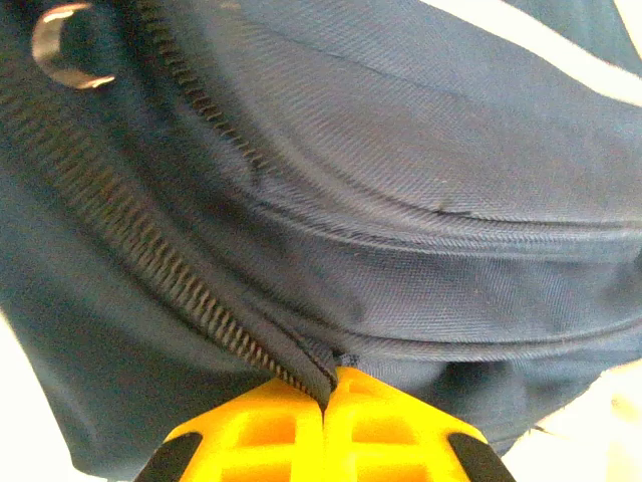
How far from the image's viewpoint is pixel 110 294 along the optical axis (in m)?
0.087

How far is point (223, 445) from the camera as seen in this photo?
0.200 ft

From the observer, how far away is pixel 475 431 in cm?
6.4

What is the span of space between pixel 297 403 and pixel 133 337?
43 millimetres

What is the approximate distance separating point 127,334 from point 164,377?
13 mm

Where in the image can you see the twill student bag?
(401, 201)

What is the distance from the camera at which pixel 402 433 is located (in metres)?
0.071

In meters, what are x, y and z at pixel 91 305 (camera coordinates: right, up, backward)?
(-0.050, -0.014, -0.087)

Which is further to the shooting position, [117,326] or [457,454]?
[117,326]

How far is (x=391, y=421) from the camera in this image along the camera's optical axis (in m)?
0.072

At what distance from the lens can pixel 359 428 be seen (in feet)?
0.234

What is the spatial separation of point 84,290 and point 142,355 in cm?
2.0

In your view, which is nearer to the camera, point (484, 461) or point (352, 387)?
point (484, 461)

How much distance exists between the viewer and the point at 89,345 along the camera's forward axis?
91mm

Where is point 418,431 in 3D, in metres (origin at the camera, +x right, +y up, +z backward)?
(0.016, -0.031, -0.065)

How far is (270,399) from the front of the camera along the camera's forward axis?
75 millimetres

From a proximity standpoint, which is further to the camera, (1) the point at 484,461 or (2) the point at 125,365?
(2) the point at 125,365

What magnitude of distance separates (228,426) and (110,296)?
4.2 cm
